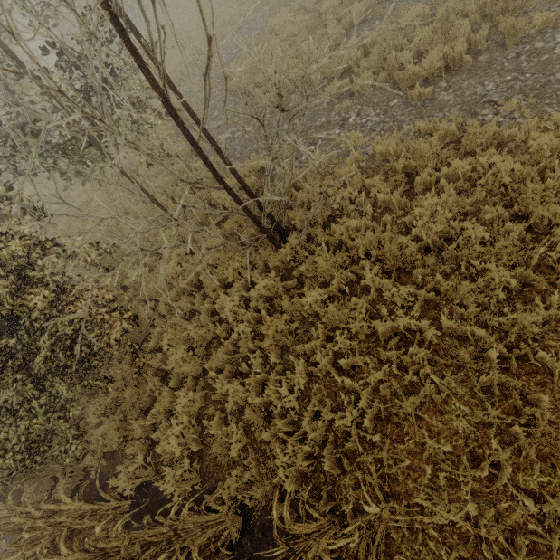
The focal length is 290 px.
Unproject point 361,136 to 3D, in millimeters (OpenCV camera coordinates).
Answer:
(1978, -3496, 7038)

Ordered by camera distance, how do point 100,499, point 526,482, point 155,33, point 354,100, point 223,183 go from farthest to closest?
point 155,33, point 354,100, point 100,499, point 223,183, point 526,482

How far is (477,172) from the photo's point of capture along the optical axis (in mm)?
5047

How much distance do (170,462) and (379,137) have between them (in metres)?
7.73

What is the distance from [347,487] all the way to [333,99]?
908 centimetres

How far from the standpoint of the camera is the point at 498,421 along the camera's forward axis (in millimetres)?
3450

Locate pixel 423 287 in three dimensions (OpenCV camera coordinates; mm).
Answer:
(2318, 118, 4672)

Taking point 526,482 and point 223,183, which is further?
point 223,183

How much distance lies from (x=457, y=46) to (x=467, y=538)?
9.17m

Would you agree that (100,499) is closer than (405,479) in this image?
No

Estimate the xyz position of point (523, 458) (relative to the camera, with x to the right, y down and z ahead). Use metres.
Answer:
(2.76, 2.02, 3.29)

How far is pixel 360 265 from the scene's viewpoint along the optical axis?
516 cm

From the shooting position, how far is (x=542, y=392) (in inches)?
137

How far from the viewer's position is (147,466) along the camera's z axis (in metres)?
5.02

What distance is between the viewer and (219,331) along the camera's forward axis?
5.80 meters

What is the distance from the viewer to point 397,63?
750cm

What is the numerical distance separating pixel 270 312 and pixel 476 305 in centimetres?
339

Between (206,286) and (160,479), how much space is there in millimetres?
3627

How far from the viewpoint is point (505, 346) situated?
385 cm

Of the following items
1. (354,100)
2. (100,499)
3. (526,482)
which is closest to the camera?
(526,482)

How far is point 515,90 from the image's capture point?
5.75m

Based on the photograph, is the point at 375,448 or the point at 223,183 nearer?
the point at 375,448

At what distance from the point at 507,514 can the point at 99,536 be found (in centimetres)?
450
